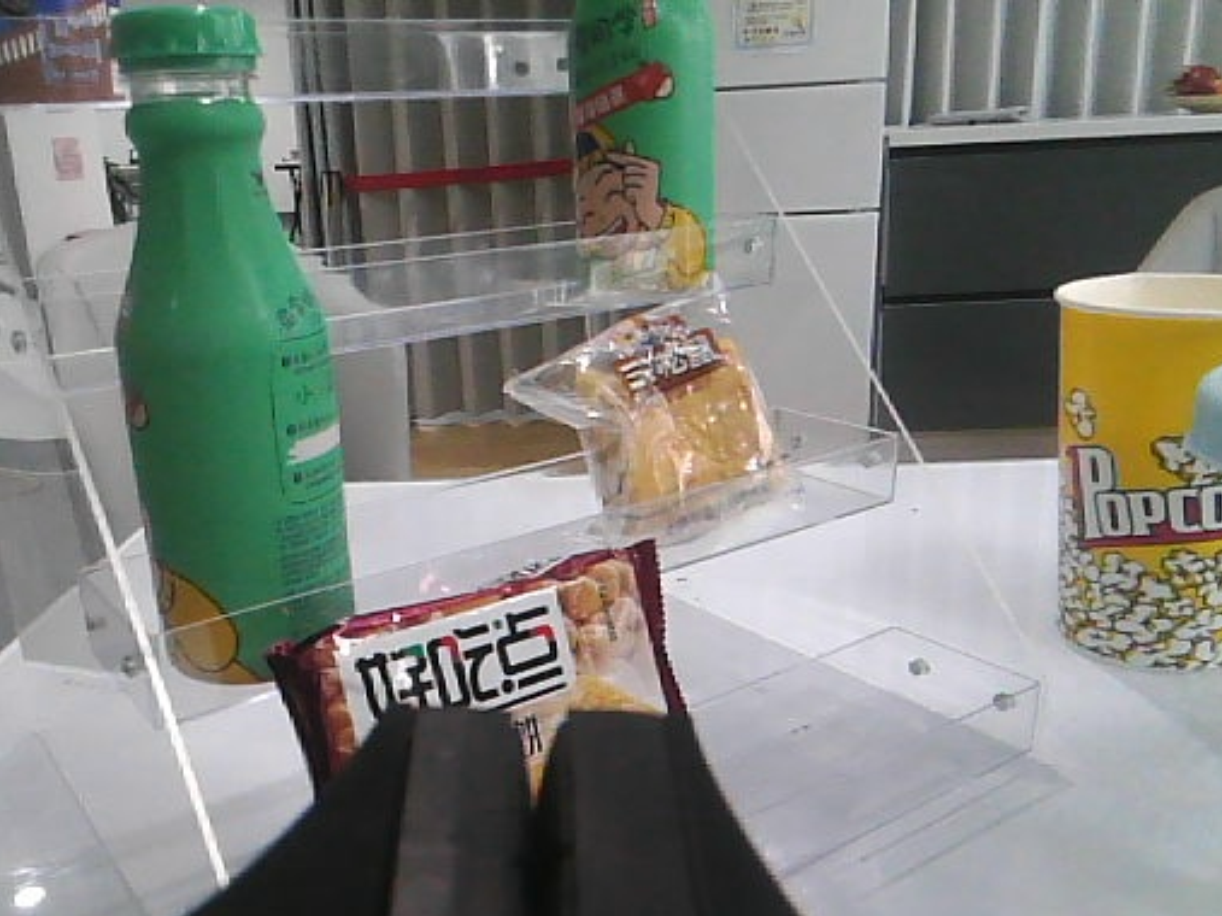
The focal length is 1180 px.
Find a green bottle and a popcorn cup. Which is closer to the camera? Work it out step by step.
Green bottle: pixel (227, 410), depth ~ 35.9 cm
Popcorn cup: pixel (1165, 483), depth ~ 54.4 cm
Compare the depths: 35.9 < 54.4
Closer to the camera: green bottle
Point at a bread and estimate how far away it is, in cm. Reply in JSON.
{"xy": [671, 423], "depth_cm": 48.6}
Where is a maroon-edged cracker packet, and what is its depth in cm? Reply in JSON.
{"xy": [492, 664], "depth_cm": 37.7}
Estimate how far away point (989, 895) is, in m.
0.428
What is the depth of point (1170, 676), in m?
0.576
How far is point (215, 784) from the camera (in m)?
0.531
